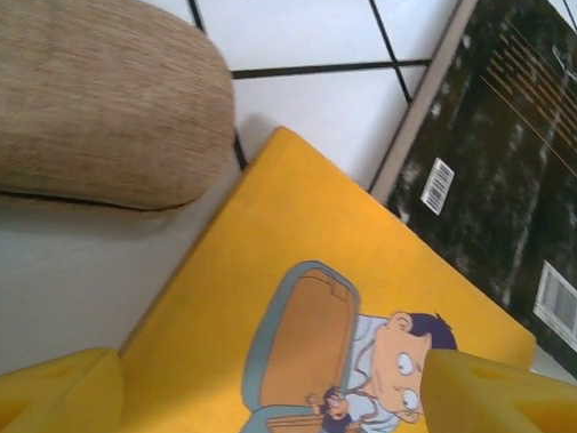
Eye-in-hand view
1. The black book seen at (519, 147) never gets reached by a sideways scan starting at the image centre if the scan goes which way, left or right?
left
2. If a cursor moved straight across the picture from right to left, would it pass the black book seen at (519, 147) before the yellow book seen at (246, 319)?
yes
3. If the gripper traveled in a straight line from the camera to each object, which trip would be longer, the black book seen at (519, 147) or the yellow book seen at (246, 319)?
the black book
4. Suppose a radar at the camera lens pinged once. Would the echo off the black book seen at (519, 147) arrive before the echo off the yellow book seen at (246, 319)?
no
